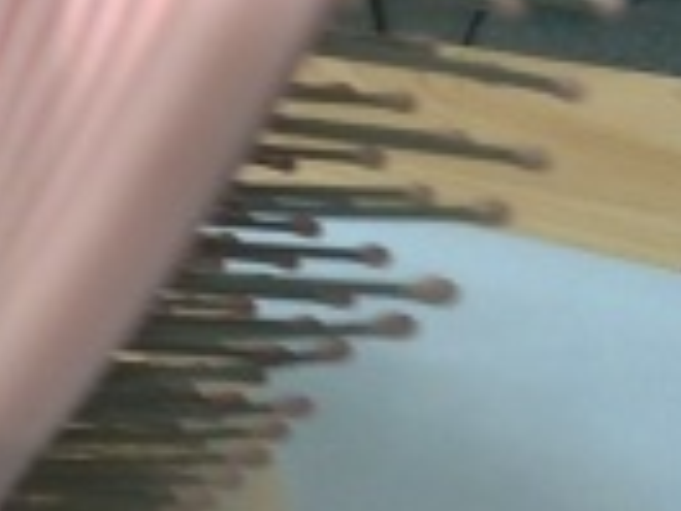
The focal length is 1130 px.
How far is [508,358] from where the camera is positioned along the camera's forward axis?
0.278 m

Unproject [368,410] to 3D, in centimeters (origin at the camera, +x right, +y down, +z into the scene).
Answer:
(0.6, 3.7, 27.0)

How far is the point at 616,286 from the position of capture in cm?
29.0

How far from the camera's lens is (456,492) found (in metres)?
0.254

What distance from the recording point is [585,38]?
1.346 m

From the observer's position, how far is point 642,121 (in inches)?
14.05

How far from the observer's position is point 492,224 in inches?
11.81

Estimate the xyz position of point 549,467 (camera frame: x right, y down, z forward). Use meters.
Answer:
(0.046, 0.048, 0.256)

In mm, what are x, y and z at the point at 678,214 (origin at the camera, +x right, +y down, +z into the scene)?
(96, -12, 332)

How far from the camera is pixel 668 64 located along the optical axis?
130.8 centimetres

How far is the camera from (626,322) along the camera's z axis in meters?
0.282

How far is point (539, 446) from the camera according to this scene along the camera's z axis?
0.853 ft
